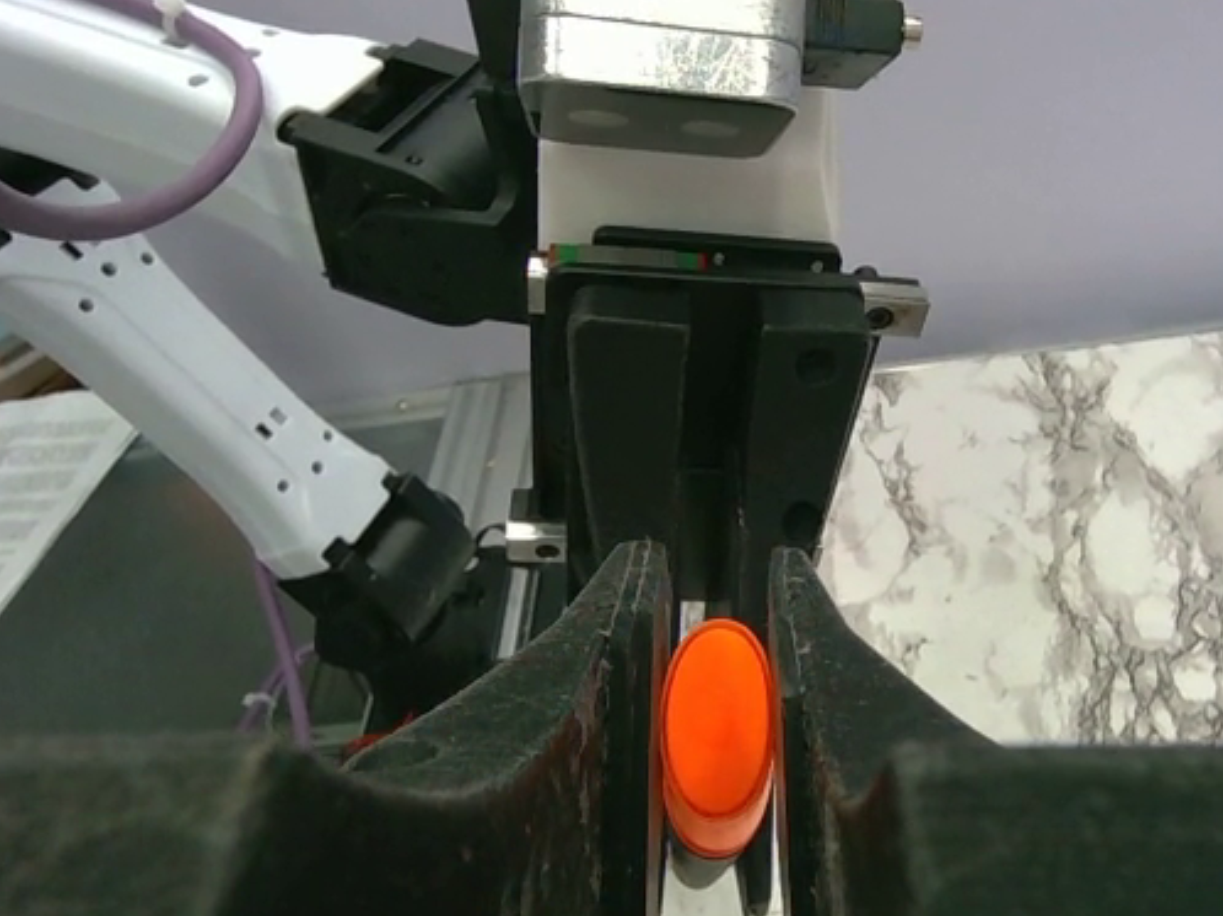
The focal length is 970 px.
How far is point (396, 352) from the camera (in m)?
0.787
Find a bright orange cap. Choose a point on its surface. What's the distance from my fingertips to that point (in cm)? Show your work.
Where the fingertips would meet: pixel (716, 573), depth ≈ 14.9 cm
Bright orange cap: pixel (715, 708), depth ≈ 12.4 cm
Forward = object depth − fingertip depth = 12.4 − 14.9 = -2.5 cm
Right of the fingertips ≈ 0.1 cm
Down from the fingertips ≈ 1.4 cm
Distance = √(forward² + right² + down²) = √((-2.5)² + 0.1² + 1.4²) = 2.9 cm
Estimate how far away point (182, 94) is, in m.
0.284
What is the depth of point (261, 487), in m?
0.446
